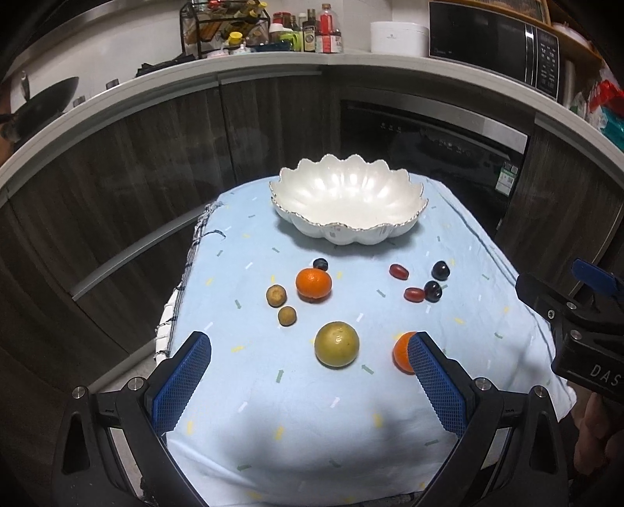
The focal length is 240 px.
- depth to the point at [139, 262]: 53.0 cm
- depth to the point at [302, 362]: 25.0 cm
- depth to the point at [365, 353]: 25.5 cm
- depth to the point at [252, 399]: 21.9 cm
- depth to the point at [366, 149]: 71.2 cm
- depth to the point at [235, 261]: 36.8 cm
